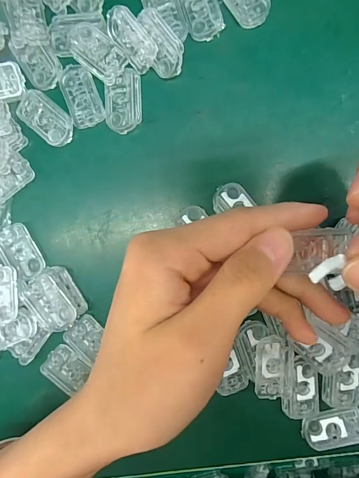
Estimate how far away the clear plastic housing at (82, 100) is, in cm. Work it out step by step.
Opposite edges: (69, 65), (93, 127)
Actual span ≈ 4.1 cm
Span in the image = √((93 − 69)² + (127 − 65)²) = 66 px
Focal length ≈ 330 px
Depth = focal length × actual span ÷ span in the image = 330 × 4.1 ÷ 66 = 20.5 cm
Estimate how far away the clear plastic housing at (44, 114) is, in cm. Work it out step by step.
Opposite edges: (22, 98), (71, 140)
Actual span ≈ 4.0 cm
Span in the image = √((71 − 22)² + (140 − 98)²) = 65 px
Depth = focal length × actual span ÷ span in the image = 330 × 4.0 ÷ 65 = 20.3 cm
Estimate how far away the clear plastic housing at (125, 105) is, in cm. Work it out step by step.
Opposite edges: (125, 68), (127, 133)
Actual span ≈ 4.0 cm
Span in the image = √((127 − 125)² + (133 − 68)²) = 65 px
Depth = focal length × actual span ÷ span in the image = 330 × 4.0 ÷ 65 = 20.3 cm
